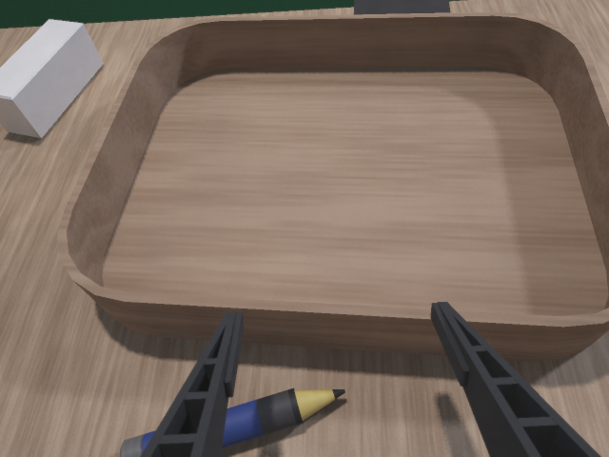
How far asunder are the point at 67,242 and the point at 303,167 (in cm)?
12.9

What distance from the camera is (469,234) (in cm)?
23.5

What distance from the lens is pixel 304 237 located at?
0.24 metres

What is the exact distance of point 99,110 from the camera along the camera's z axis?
0.32m

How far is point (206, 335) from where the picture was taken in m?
0.21

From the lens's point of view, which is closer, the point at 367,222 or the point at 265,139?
the point at 367,222

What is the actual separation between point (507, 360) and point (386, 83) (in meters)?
0.19

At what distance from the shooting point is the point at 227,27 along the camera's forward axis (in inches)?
11.76

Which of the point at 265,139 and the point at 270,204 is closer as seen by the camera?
the point at 270,204

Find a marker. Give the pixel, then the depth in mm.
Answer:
(256,417), 183 mm

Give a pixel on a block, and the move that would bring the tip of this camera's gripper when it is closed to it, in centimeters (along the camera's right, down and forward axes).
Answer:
(46, 77), offset (-17.7, -12.6, 13.7)

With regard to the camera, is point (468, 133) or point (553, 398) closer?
point (553, 398)

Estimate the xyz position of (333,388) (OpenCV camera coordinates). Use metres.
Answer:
(0.013, 0.069, 0.201)

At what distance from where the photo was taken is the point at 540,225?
234mm

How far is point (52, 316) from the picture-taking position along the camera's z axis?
9.10 inches

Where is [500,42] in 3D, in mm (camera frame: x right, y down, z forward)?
(122, -115, 288)

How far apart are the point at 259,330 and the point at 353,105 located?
0.532ft

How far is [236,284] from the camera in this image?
0.753ft

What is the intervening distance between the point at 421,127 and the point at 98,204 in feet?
0.61
